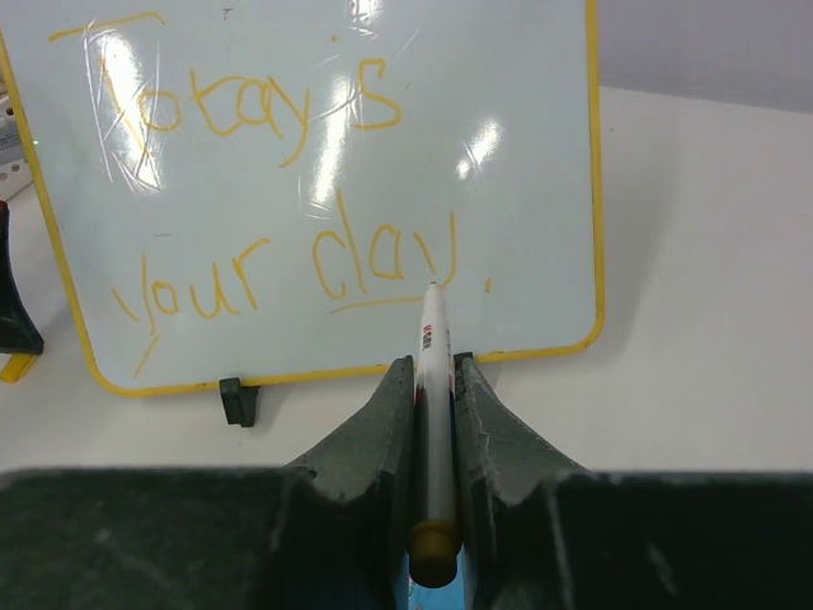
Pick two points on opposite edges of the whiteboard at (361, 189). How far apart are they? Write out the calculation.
Physical size ≈ 34.8 cm
Edge pixels: (41, 198), (598, 183)
Size in the image = √((598 − 41)² + (198 − 183)²) = 557 px
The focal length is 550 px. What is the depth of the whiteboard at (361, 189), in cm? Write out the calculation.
Distance from the camera = focal length × physical size / size in the image = 550 × 34.8 / 557 = 34.4 cm
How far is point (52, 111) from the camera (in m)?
0.325
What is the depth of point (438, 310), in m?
0.188
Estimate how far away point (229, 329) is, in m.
0.364
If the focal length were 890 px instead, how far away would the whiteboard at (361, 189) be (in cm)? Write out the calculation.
Distance from the camera = focal length × physical size / size in the image = 890 × 34.8 / 557 = 55.6 cm
